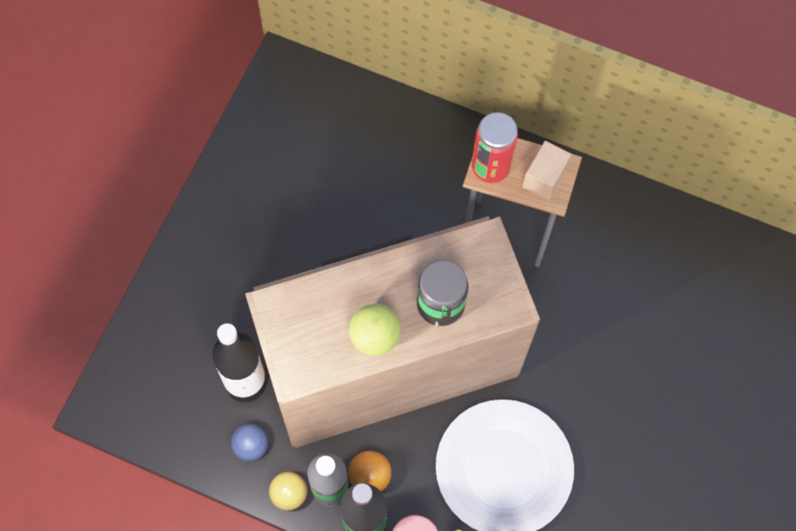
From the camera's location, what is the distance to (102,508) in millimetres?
2845

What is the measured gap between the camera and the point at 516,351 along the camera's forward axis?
2109 millimetres

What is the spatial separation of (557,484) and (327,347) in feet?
1.741

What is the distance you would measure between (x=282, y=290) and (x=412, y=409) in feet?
1.312

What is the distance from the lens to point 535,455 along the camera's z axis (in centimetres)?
222.7

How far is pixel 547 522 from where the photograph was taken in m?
2.169

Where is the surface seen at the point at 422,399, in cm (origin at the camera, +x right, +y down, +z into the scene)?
(4.4, 24.0, 220.7)

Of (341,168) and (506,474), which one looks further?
(341,168)

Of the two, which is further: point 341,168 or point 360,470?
point 341,168

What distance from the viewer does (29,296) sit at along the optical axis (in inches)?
119.22

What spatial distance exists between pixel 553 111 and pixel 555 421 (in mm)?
591

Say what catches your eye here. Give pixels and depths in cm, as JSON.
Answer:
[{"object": "bottle", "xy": [327, 479], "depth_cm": 204.1}, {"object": "plate", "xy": [504, 467], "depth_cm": 221.9}]

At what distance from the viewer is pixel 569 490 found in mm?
2189

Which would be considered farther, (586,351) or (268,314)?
(586,351)

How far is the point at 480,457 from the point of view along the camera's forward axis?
222.5cm

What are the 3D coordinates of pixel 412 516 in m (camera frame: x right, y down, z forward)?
(0.024, 0.417, 2.044)

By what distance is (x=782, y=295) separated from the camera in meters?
2.347

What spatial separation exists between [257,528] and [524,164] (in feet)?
3.874
